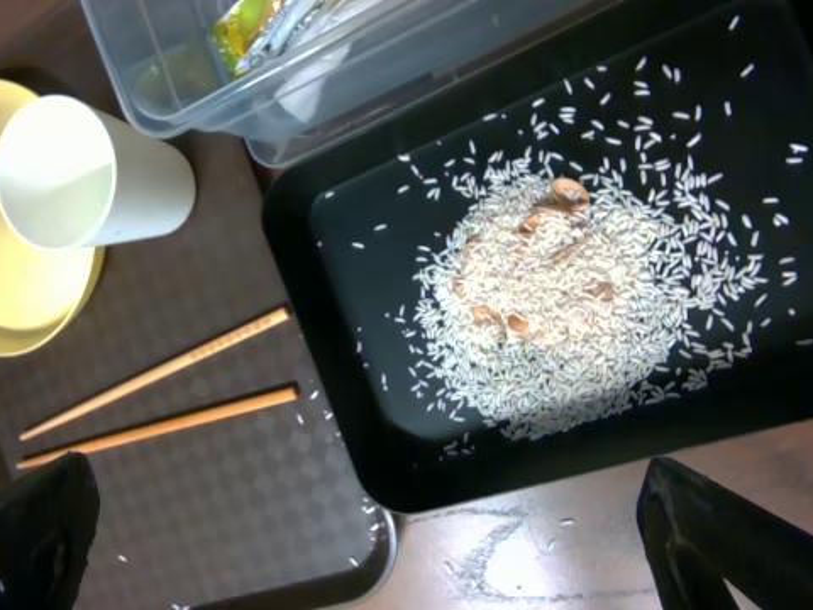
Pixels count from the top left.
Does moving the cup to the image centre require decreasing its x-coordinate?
no
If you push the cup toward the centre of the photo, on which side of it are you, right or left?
left
